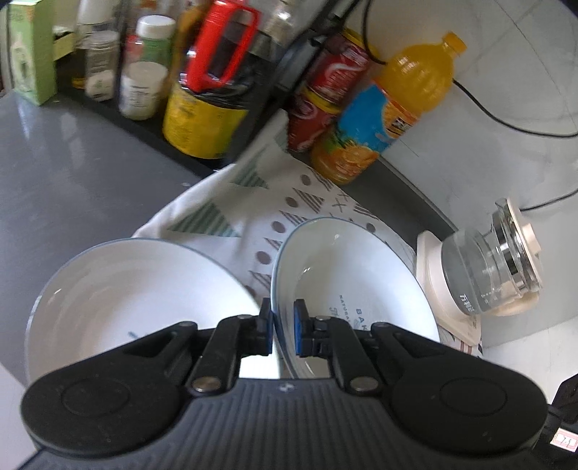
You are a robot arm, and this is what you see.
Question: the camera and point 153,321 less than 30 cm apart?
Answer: yes

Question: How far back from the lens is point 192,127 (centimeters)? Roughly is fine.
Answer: 24 cm

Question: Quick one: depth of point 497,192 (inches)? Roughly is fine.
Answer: 15 in

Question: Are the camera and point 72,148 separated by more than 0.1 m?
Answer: yes

